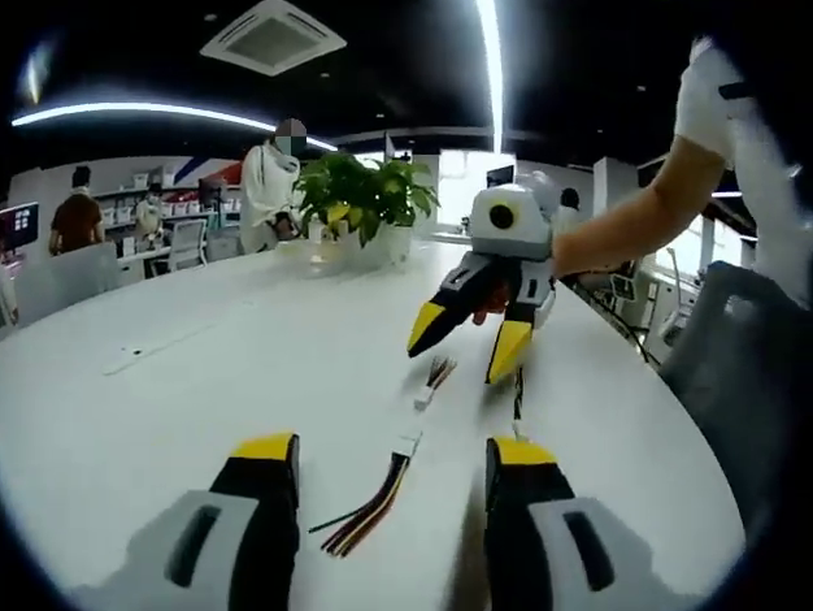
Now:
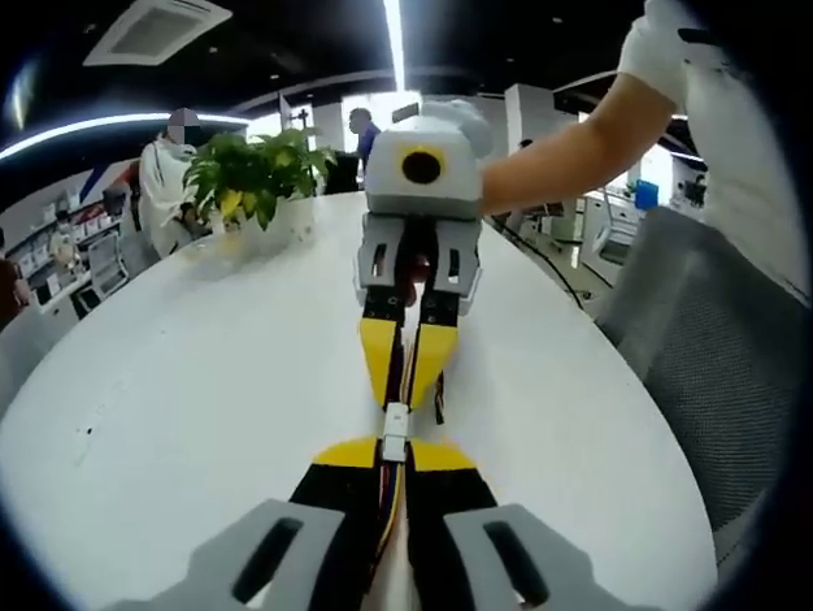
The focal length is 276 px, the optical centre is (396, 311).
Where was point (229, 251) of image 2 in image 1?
[324, 257]
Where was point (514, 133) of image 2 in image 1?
[599, 205]
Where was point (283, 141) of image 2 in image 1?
[394, 169]
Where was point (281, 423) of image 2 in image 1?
[358, 391]
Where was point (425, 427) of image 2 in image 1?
[502, 420]
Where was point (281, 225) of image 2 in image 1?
[378, 247]
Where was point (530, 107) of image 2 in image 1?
[616, 182]
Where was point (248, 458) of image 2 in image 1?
[315, 411]
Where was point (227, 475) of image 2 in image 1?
[286, 420]
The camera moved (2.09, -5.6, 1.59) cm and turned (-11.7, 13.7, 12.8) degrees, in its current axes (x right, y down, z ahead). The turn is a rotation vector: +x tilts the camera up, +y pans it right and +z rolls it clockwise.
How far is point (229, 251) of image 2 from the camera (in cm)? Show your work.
In image 1: (324, 257)
Lens distortion: too large to triangulate
Depth ~ 53.1 cm
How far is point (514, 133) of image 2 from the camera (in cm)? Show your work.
In image 1: (599, 205)
Lens distortion: too large to triangulate
Depth ~ 376.9 cm
